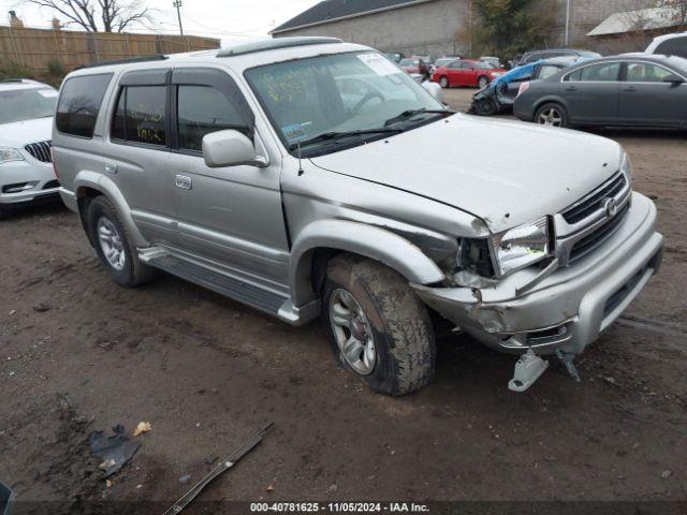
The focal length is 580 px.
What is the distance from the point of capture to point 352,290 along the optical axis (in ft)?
10.6

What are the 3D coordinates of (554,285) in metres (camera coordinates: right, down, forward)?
(0.98, 0.13, 2.71)

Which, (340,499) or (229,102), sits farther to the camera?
(229,102)

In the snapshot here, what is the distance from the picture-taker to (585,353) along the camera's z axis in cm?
366

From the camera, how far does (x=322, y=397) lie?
3.54m

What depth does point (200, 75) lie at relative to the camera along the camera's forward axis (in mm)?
3975

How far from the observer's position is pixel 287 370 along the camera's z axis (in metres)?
3.88

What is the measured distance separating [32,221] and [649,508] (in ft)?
28.0

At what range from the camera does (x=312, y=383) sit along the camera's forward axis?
369 centimetres

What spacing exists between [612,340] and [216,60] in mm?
3189

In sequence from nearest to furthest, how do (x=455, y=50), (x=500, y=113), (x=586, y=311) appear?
(x=586, y=311), (x=500, y=113), (x=455, y=50)

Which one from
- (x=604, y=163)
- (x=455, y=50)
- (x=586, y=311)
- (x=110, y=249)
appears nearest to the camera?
(x=586, y=311)

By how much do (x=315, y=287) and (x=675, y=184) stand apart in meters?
5.78

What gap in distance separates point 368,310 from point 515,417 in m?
0.99

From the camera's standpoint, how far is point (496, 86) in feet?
46.3

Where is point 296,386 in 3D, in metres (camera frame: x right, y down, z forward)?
(-0.30, 0.82, 3.68)

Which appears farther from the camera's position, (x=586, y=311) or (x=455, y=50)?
(x=455, y=50)

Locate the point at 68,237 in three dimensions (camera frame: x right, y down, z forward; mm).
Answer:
(-3568, -257, 7547)

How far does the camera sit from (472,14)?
40156mm

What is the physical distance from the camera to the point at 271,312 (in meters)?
3.75

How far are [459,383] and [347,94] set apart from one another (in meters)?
2.03

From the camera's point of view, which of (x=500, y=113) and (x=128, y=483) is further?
(x=500, y=113)

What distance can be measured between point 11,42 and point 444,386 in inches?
1237
